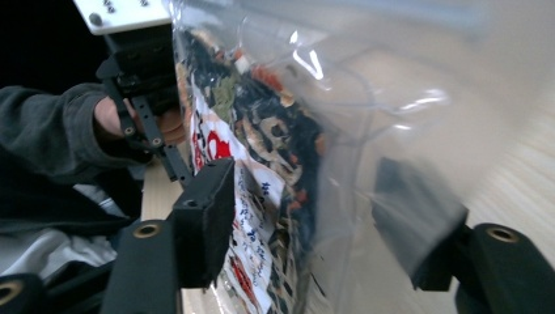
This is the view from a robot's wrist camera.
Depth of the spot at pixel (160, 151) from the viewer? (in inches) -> Roughly 8.3 inches from the viewpoint.
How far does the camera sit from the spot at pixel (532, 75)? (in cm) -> Estimated at 26.4 centimetres.
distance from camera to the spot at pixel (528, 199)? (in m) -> Close to 0.198 metres.
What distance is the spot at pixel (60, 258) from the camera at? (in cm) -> Somewhere near 35.4 centimetres.
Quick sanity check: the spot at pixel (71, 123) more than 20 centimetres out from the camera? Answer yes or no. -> Yes.
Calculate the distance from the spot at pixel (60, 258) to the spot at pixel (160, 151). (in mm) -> I get 268 millimetres.
